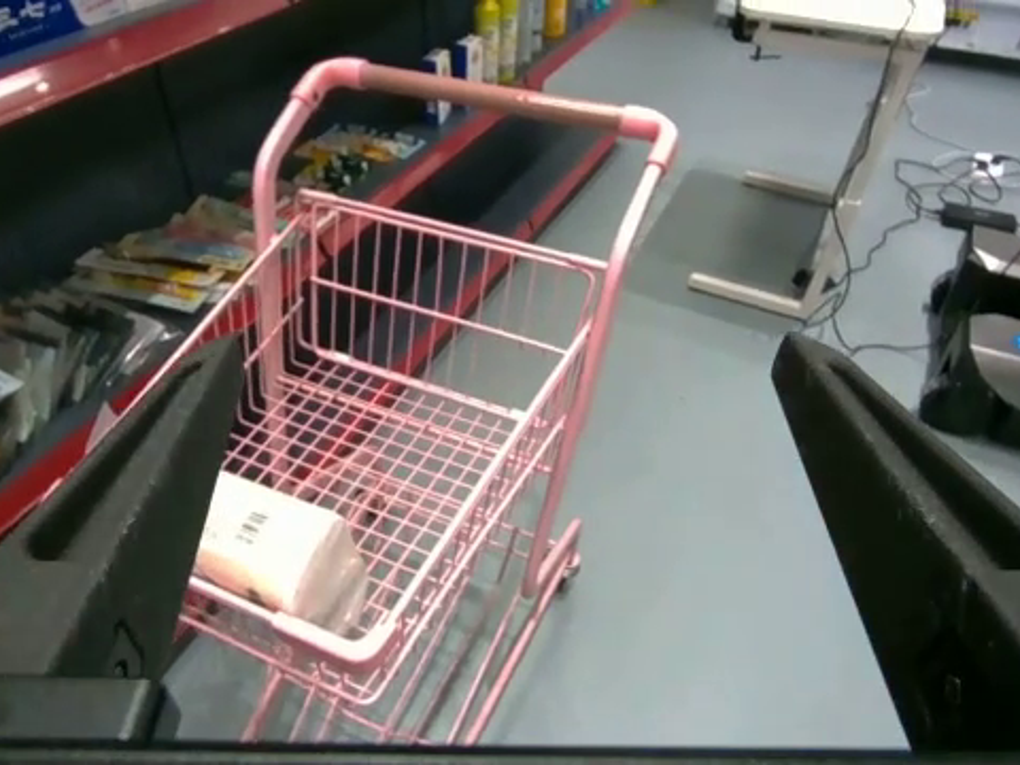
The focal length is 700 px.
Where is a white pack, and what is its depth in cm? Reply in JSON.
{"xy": [279, 557], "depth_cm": 48.3}
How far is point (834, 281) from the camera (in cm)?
186.9
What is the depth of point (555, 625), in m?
1.196
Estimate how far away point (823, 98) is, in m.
2.642
